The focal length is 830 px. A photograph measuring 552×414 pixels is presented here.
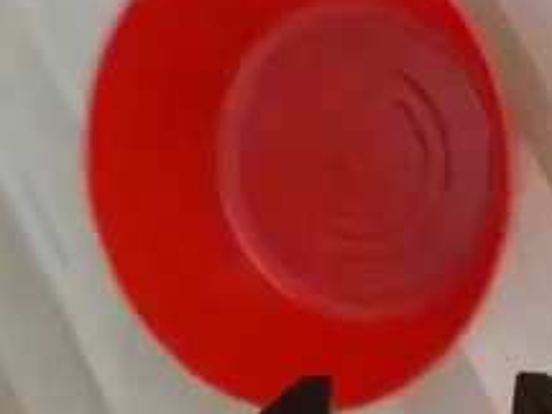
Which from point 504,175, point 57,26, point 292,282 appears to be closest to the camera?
point 504,175

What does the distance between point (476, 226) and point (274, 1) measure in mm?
81

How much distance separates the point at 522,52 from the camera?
8.32 inches

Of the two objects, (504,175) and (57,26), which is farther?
(57,26)

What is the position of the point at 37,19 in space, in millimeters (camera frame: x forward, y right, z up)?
(304, -81, 64)

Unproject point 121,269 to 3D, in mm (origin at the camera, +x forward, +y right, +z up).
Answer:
(229, -41, -17)

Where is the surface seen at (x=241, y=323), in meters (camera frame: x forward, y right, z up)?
(0.238, -0.009, -0.033)

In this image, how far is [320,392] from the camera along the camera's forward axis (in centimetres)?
9.7

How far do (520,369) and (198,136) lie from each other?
0.373ft

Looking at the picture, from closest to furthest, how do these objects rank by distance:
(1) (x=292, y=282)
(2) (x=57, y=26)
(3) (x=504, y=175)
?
(3) (x=504, y=175)
(1) (x=292, y=282)
(2) (x=57, y=26)

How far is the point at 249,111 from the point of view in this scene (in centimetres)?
25.2

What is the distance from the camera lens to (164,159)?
0.797 feet

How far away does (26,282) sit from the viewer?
32.3 cm

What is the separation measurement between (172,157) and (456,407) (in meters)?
0.108

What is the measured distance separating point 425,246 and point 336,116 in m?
0.045

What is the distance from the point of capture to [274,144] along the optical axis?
9.85 inches

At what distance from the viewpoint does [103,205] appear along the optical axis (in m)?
0.230

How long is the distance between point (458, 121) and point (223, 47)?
69 mm

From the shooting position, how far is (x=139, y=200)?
0.779ft

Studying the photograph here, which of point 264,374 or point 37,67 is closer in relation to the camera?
point 264,374

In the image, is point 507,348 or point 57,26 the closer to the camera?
point 507,348

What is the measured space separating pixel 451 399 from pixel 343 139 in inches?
3.18

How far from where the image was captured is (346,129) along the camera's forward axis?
0.782 ft
